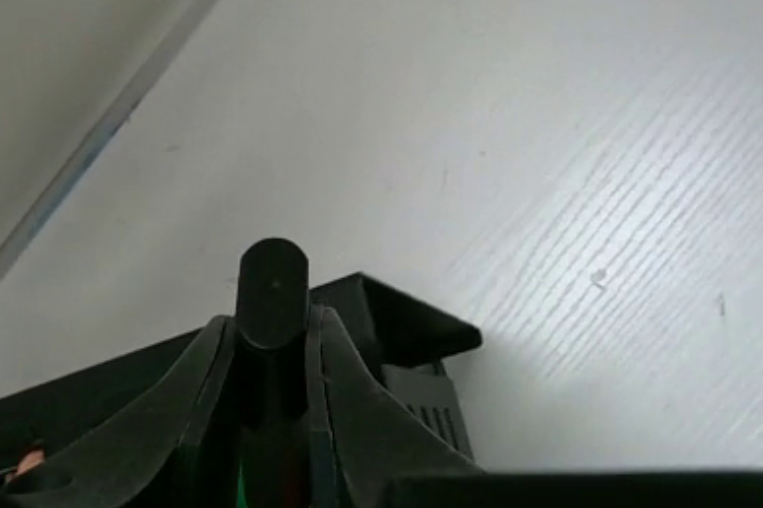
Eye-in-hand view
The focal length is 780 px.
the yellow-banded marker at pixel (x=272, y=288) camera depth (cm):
13.2
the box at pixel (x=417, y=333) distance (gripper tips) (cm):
10.6
